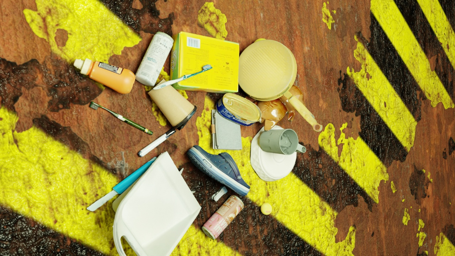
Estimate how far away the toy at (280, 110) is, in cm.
113.6
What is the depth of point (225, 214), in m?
1.01
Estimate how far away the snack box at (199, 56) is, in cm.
99.2
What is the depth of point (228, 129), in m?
1.03
